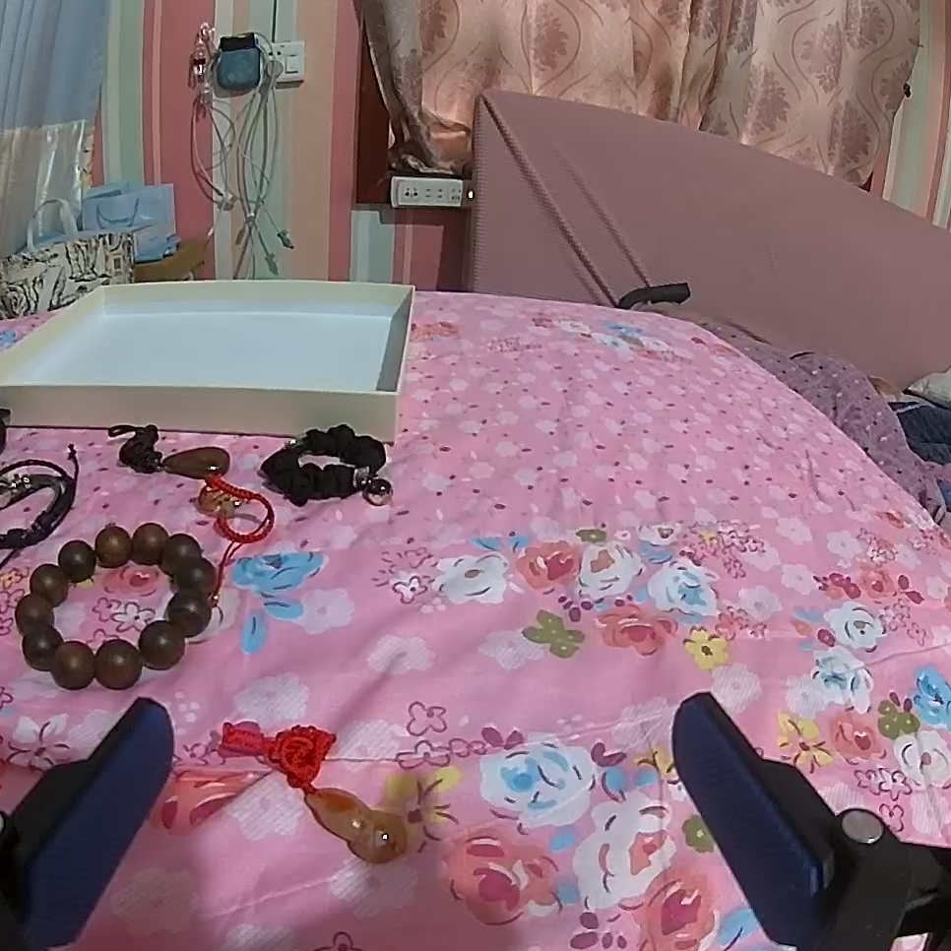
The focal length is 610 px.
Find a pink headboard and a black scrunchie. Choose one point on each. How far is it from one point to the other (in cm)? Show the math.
Pink headboard: at (763, 237), depth ~ 112.2 cm
Black scrunchie: at (323, 464), depth ~ 34.4 cm
Offset in the image plane ~ 104.7 cm
Depth offset = 112.2 - 34.4 = 77.8 cm
Distance = sqrt(offset in the image plane**2 + depth offset**2) = sqrt(104.7**2 + 77.8**2) = 130.4 cm
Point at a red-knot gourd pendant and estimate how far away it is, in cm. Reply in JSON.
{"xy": [368, 831], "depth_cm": 17.5}
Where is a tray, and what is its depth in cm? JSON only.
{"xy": [221, 367], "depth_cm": 44.8}
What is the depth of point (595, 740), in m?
0.20
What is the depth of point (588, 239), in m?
1.09
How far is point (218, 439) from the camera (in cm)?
36.6
